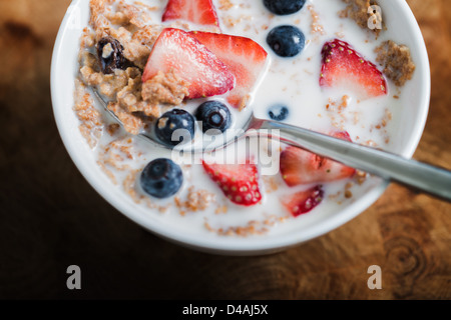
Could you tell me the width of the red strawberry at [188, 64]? Close to 0.019 m.
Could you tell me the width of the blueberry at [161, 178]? Close to 0.014 m.
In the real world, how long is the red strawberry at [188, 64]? Around 0.030 m long.
